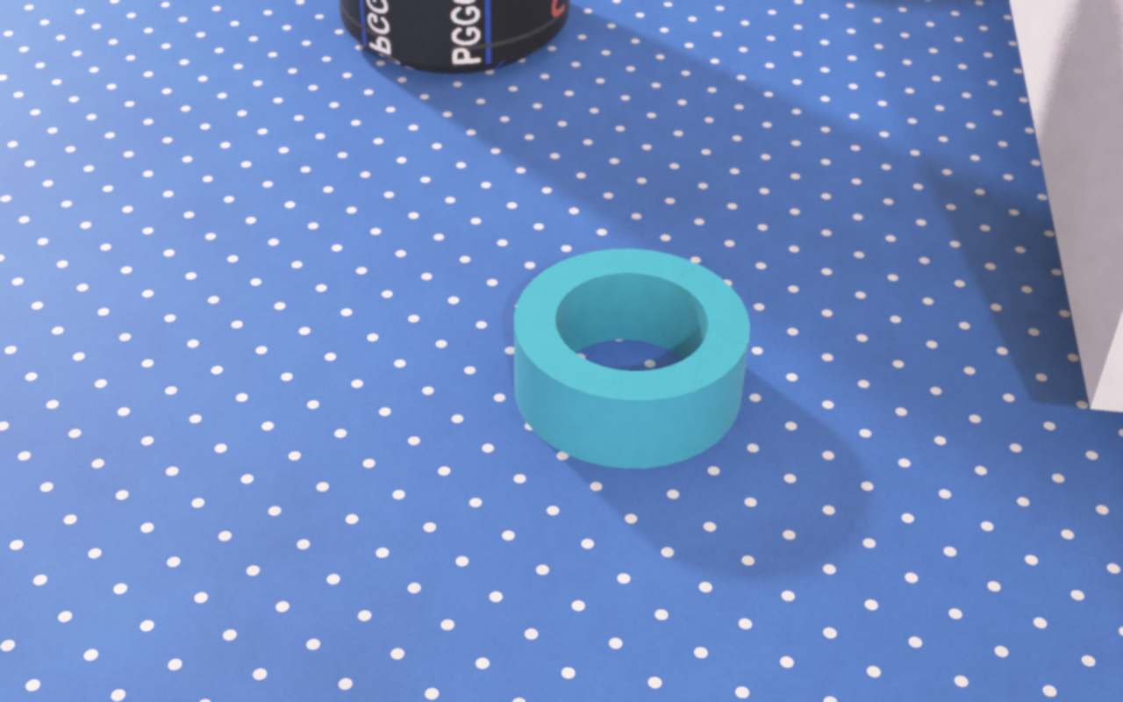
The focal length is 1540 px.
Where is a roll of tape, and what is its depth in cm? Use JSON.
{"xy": [625, 401], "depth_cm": 30.4}
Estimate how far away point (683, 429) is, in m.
0.312
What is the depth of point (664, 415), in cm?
30.7
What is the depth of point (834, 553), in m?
0.300
